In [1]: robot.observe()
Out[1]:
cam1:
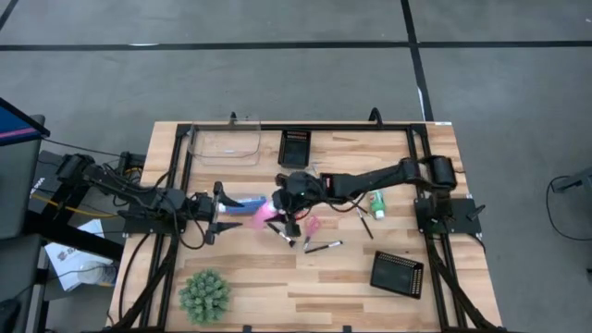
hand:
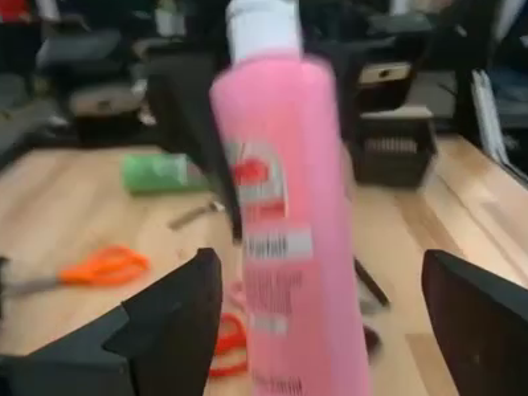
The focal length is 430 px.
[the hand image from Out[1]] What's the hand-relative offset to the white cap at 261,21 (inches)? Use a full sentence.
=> The end effector reaches the white cap at 261,21 with its fingertips after moving 0.8 inches to the left, 2.4 inches up and 2.8 inches forward.
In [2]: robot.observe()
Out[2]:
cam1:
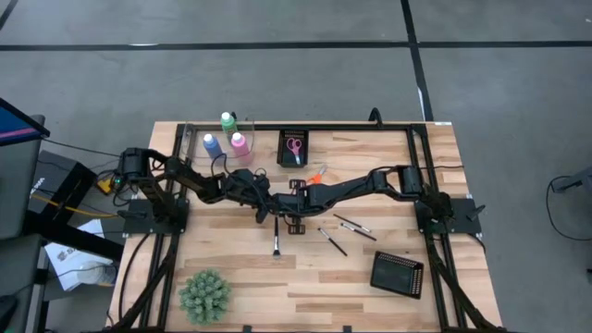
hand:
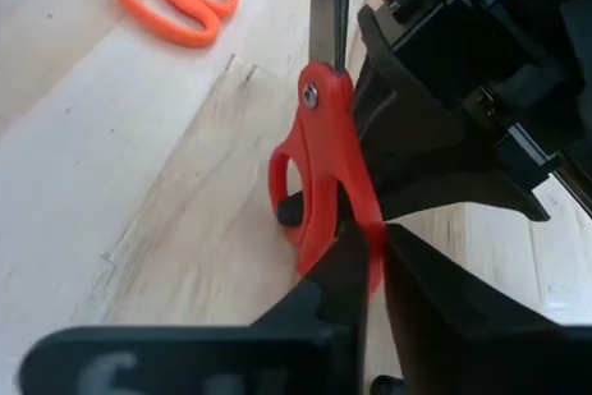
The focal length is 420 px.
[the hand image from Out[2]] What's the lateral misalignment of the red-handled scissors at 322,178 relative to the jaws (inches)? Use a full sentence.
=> The off-center distance of the red-handled scissors at 322,178 from the gripper centerline is 0.6 inches to the left.
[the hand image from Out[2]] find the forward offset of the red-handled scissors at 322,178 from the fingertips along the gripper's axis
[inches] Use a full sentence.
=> The red-handled scissors at 322,178 lie ahead of the gripper tips, along the gripper axis, by 0.4 inches.
